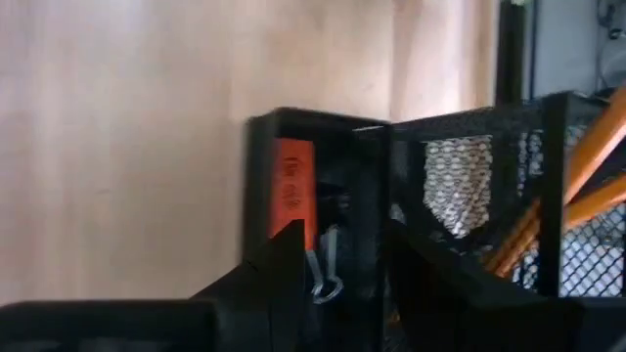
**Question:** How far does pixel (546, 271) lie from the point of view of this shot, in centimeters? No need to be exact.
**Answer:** Its depth is about 8 cm.

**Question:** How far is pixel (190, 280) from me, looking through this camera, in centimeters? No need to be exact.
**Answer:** Roughly 12 cm from the viewpoint.

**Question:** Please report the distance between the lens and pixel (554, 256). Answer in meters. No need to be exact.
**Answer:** 0.08 m, roughly.

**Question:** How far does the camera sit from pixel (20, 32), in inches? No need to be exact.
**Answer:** That's 4 in.

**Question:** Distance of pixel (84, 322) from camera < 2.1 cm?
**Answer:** Nope.

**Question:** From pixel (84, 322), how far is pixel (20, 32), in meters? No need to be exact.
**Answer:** Just about 0.11 m.

